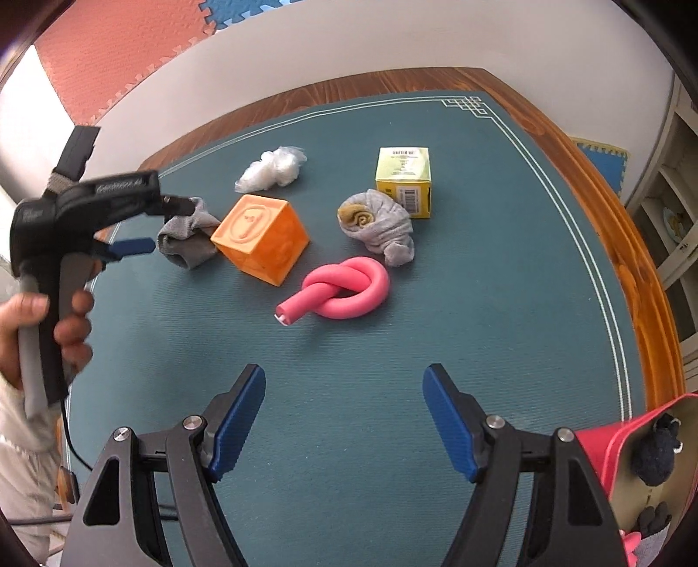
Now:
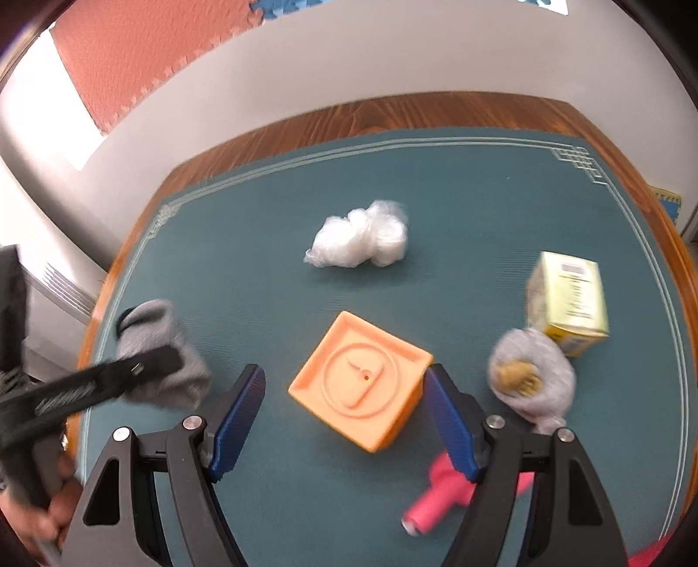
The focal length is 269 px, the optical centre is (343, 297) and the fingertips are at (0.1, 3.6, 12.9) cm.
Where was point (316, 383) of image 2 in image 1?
[226, 232]
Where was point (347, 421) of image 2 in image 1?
[239, 244]
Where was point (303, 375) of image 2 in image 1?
[220, 229]
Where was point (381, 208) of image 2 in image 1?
[283, 150]
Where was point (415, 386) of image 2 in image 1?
[277, 218]
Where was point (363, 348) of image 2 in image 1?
[253, 208]
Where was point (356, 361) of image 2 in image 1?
[248, 214]
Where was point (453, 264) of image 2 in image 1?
[332, 178]
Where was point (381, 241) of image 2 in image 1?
[280, 166]
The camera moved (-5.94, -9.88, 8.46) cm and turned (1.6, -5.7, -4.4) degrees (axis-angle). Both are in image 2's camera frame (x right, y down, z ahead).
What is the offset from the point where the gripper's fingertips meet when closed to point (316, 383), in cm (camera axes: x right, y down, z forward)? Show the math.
Match in image 1: (226, 232)
Lens distortion: too large to triangulate
Estimated depth ~ 13.1 cm
Right of the camera ~ -1.4 cm
Down from the camera ~ 4.4 cm
Offset = (right, down, depth) - fingertips = (-1.4, 4.4, 13.1) - (0.1, 3.6, 12.9) = (-1.5, 0.8, 0.2) cm
Would closing now pinch that exact spot? yes
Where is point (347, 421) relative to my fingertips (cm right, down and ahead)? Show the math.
Match in image 1: (239, 244)
Lens distortion: too large to triangulate
Estimated depth ~ 11.7 cm
Right of the camera ~ 0.2 cm
Down from the camera ~ 5.8 cm
Offset = (right, down, depth) - fingertips = (0.2, 5.8, 11.7) - (0.1, 3.6, 12.9) = (0.1, 2.2, -1.2) cm
Would closing now pinch that exact spot? no
